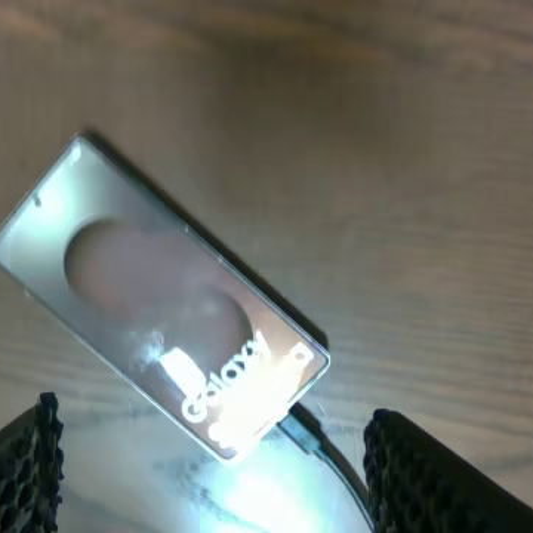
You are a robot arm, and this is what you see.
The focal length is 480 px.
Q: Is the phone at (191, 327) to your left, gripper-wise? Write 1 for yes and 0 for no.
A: 1
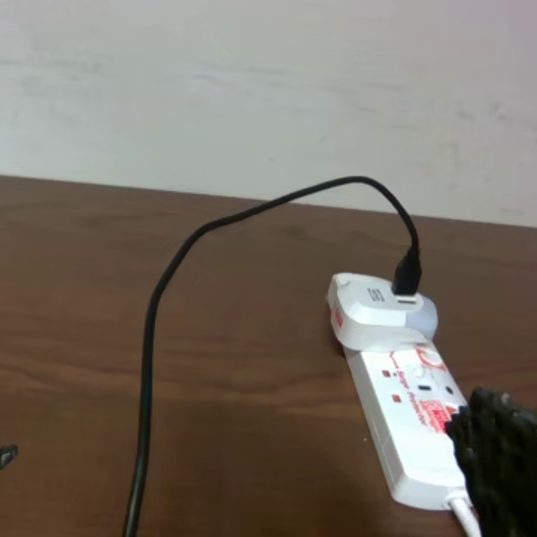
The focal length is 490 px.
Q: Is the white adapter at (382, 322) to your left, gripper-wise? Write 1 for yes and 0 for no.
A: 0
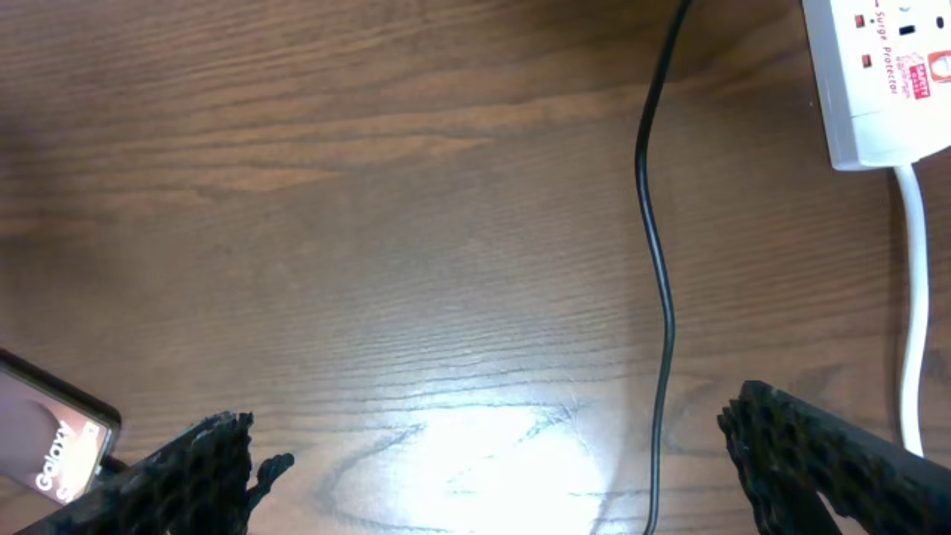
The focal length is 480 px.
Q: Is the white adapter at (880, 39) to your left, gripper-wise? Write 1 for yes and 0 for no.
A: 0
